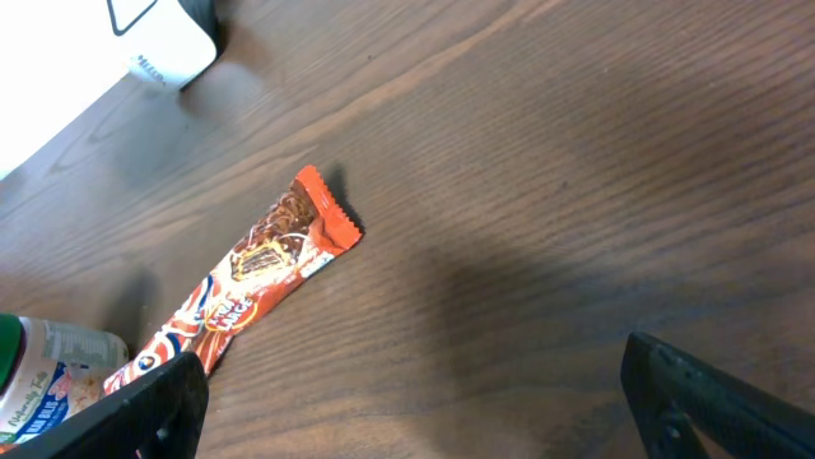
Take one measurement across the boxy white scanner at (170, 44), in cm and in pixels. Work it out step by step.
Real span: about 8.9 cm
Edge pixels: (119, 44), (219, 44)
Span in the image = 219 - 119 = 100 px
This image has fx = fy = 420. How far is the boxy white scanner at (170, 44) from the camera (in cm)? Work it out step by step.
Depth = focal length * real span / span in the image = 420 * 8.9 / 100 = 37.4 cm
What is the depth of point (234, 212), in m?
0.28
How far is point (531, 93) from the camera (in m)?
0.19
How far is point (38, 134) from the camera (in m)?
0.63
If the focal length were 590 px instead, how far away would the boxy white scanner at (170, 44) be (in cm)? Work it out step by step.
Depth = focal length * real span / span in the image = 590 * 8.9 / 100 = 52.5 cm
